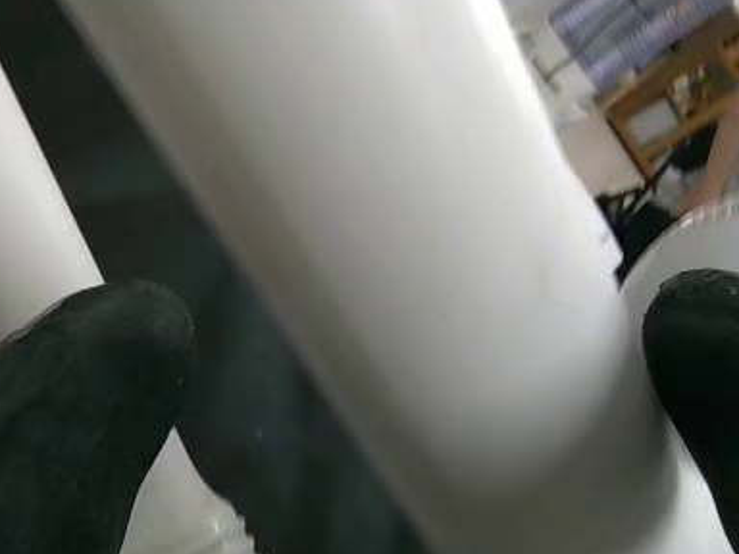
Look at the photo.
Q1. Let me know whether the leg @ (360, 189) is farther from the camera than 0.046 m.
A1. Yep

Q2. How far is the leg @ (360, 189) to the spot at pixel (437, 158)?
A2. The distance is about 0.008 m.

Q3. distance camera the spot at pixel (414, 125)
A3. Looks like 0.073 m.

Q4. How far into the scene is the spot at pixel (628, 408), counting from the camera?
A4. The depth is 0.086 m.

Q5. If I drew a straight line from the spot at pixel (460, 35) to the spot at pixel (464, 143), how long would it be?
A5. Around 0.010 m.

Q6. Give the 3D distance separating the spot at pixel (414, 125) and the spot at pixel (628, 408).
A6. Around 0.039 m, point to point.

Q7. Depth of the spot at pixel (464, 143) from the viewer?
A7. Its depth is about 0.075 m.

